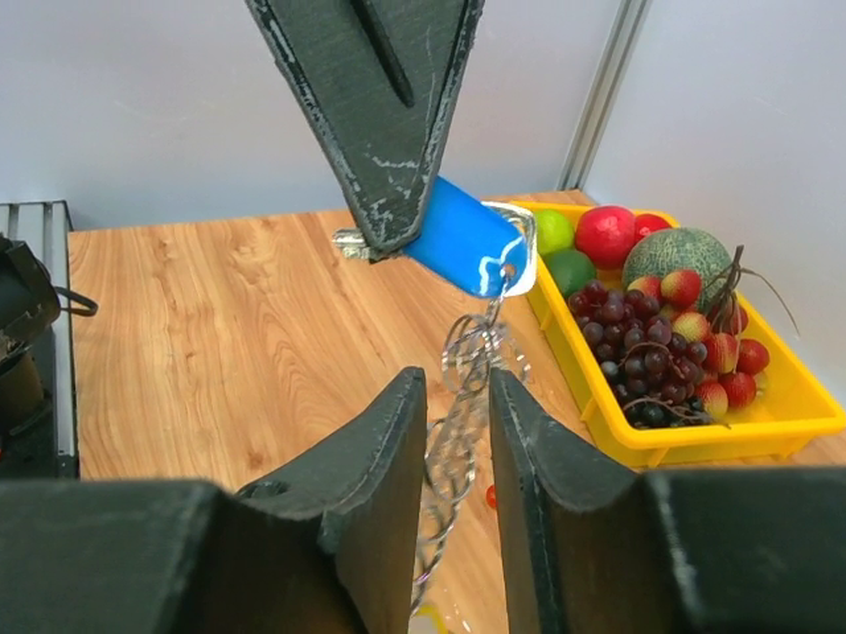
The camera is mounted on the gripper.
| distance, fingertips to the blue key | 0.037 metres |
